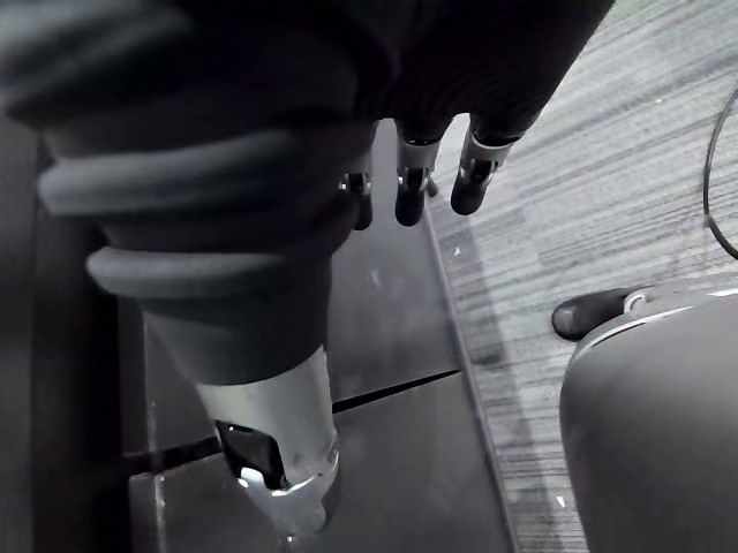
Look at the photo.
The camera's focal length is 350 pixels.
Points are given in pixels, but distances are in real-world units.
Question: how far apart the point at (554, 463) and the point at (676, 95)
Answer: That's roughly 60.7 cm.

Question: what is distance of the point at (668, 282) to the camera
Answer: Approximately 50.3 cm.

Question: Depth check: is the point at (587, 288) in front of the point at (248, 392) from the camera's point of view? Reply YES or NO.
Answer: NO

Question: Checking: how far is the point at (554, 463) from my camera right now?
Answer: Close to 55.7 cm.

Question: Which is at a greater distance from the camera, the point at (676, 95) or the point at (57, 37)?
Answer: It's the point at (676, 95).

